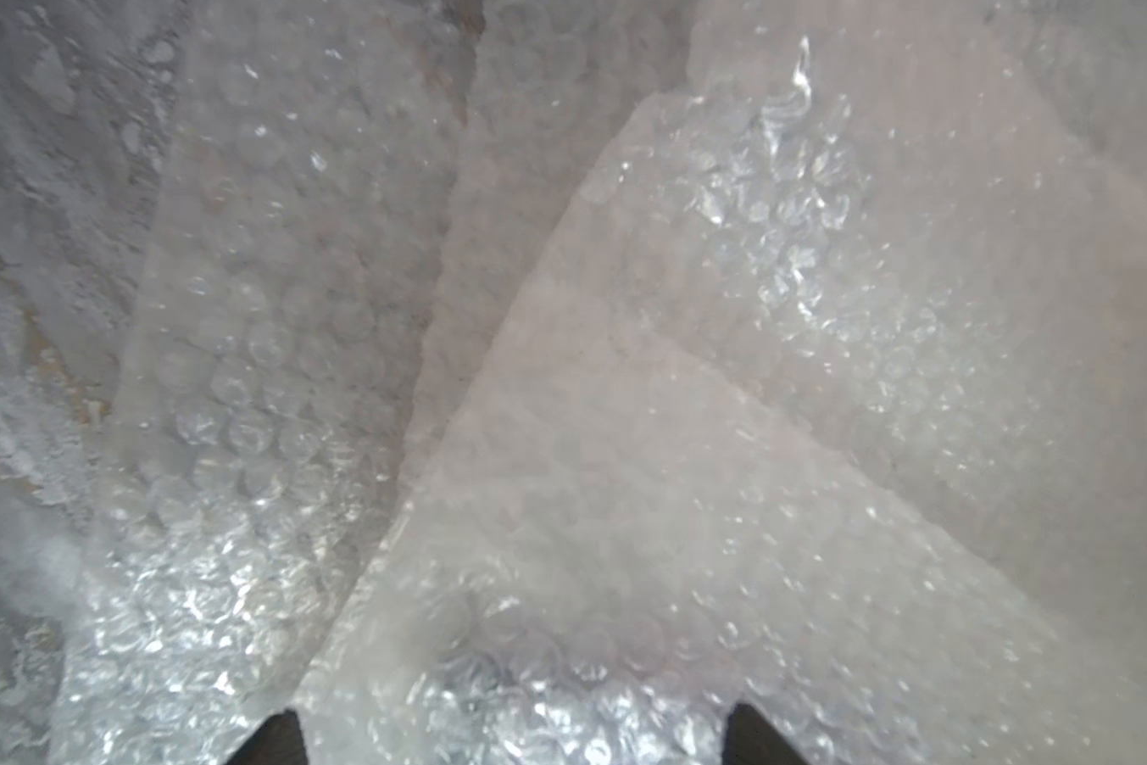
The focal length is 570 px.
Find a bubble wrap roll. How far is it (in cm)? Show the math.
Pixel: (1003, 332)
Edge pixels: (851, 453), (1077, 139)
Apparent size = √((1077 - 851)² + (453 - 139)²) = 387 px
Physical size ≈ 11.7 cm
Depth = focal length × physical size / apparent size = 570 × 11.7 / 387 = 17.2 cm
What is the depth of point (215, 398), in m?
0.129
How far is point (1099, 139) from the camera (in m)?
0.180
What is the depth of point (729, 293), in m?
0.156
